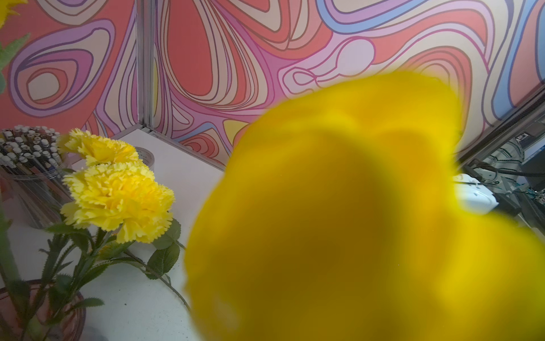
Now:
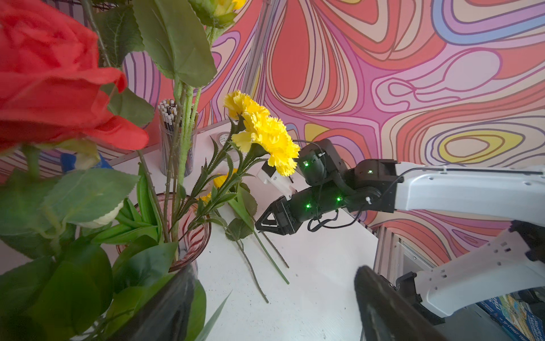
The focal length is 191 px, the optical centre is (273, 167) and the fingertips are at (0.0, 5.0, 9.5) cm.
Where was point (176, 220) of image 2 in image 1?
[28, 319]
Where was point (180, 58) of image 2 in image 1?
out of view
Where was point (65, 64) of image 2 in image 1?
out of view
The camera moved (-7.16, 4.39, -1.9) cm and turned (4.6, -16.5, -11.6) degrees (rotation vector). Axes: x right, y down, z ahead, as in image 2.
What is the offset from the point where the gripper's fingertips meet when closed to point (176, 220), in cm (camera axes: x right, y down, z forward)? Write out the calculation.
Same point in image 1: (28, 319)
Lens distortion: small
With the camera's turn undone = (28, 319) rotated by (-4.6, 16.5, 11.6) degrees = (110, 263)
Disparity in x = 110 - 176 = -66 px
Pixels from centre = 110 - 273 = -163 px
Depth = (focal length · move right - pixels from centre · move ahead) / disparity = (191 · (-7.16) - (-163) · (-1.9)) / (-66) = (-1367.56 - 309.7) / (-66) = -1677.26 / (-66) = 25.4 cm
Right of the camera ≈ -12.9 cm
Down from the camera ≈ 6.6 cm
Offset = (right, down, depth) - fingertips = (-12.9, 6.6, 25.4) - (0.0, 5.0, 9.5) = (-12.9, 1.6, 15.9) cm
Would the fingertips close on that exact spot? no
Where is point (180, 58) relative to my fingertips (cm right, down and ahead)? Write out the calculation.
Same point in image 1: out of view, so can't triangulate
Estimated depth ≈ 16.4 cm
Right of the camera ≈ -8.1 cm
Down from the camera ≈ -8.8 cm
Offset = (right, down, depth) - fingertips = (-8.1, -8.8, 16.4) - (0.0, 5.0, 9.5) = (-8.1, -13.8, 6.9) cm
Would the fingertips close on that exact spot? no
